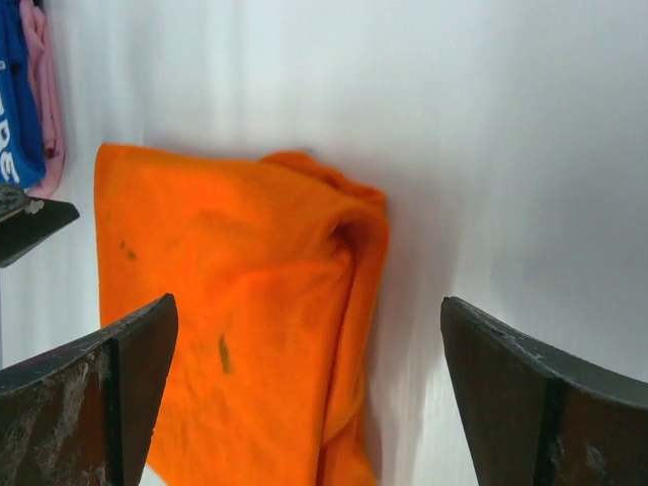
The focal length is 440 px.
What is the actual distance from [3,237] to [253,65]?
0.804 ft

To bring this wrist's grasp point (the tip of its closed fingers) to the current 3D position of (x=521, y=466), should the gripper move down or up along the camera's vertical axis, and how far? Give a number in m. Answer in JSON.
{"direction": "down", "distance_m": 0.026}

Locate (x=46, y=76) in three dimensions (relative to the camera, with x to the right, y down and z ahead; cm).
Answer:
(-29.8, -17.9, 46.3)

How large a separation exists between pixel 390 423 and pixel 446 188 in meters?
0.108

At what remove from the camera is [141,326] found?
11.6 centimetres

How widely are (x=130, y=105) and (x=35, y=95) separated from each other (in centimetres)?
18.1

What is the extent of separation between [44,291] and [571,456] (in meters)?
0.577

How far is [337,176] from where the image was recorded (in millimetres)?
212

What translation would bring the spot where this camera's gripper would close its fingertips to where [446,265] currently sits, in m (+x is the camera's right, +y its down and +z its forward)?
(0.055, -0.012, 0.032)

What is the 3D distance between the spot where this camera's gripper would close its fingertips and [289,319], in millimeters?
52

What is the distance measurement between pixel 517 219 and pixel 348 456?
128 millimetres

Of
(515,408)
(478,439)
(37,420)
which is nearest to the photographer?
(37,420)

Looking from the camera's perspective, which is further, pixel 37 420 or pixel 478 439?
pixel 478 439

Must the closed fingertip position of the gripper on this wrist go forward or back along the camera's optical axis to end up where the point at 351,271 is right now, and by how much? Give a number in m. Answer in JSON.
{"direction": "forward", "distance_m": 0.042}

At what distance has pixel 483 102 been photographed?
169 mm

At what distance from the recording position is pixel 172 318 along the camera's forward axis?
14.2cm

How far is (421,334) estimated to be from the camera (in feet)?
0.618

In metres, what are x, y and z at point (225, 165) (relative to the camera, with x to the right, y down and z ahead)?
(-0.052, -0.041, 0.231)

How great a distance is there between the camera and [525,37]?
0.520 ft

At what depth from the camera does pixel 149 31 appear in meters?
0.335

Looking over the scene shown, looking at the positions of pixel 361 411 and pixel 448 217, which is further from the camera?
pixel 361 411

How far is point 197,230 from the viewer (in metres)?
0.242

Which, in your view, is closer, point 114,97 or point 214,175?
point 214,175

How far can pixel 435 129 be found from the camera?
182 millimetres

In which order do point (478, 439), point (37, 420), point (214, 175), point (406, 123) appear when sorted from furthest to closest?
1. point (214, 175)
2. point (406, 123)
3. point (478, 439)
4. point (37, 420)

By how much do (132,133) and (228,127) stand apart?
13.1 cm

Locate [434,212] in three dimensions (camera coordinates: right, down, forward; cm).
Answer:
(4.6, -1.3, 18.3)
